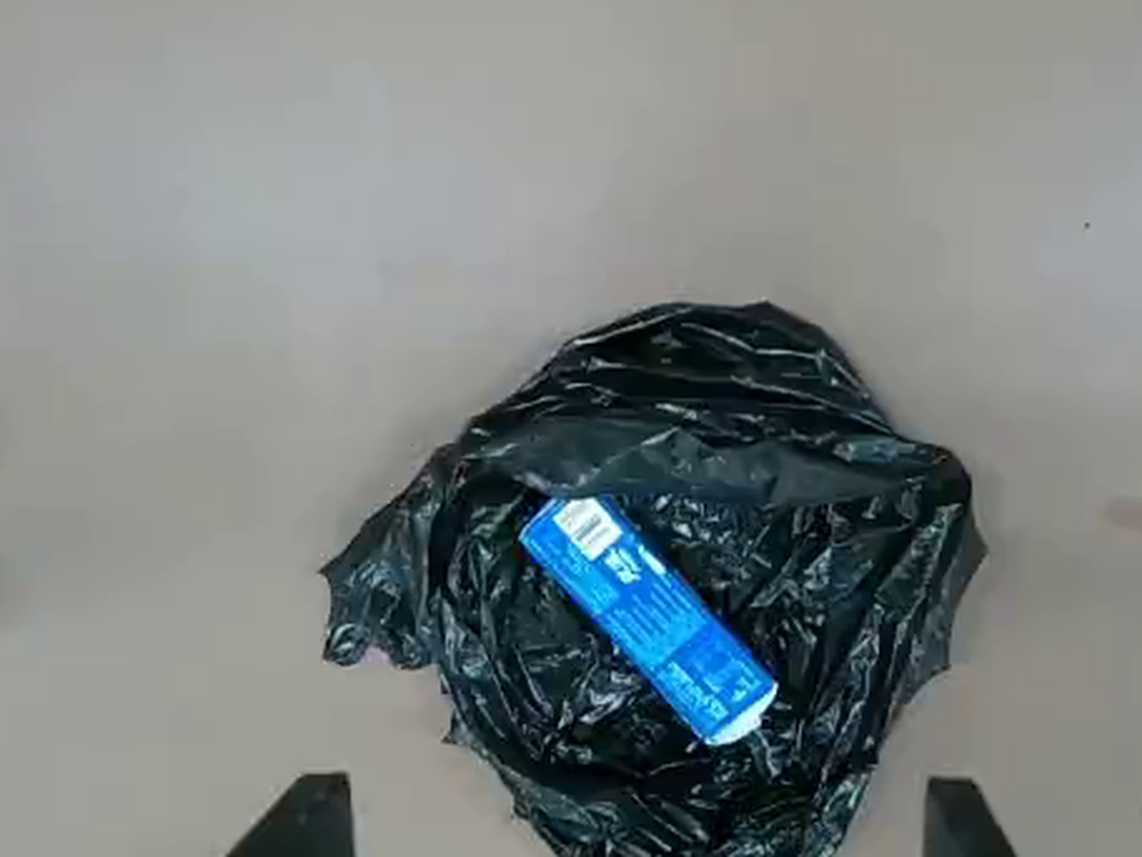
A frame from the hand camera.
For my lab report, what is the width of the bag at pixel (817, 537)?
About 33.2 centimetres across.
